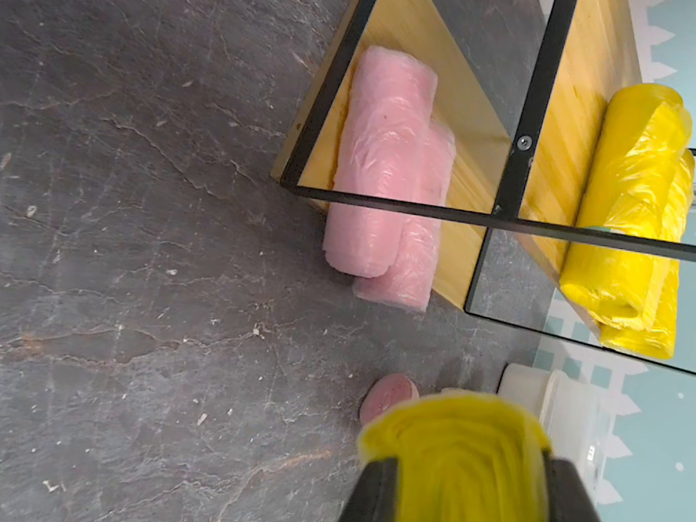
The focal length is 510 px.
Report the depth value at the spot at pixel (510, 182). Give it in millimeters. 228
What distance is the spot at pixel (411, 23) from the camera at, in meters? 0.394
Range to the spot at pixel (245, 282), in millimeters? 343
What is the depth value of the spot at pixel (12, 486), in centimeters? 27.3
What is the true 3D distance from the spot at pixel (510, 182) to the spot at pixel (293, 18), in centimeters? 18.7
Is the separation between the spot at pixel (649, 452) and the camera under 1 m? Yep
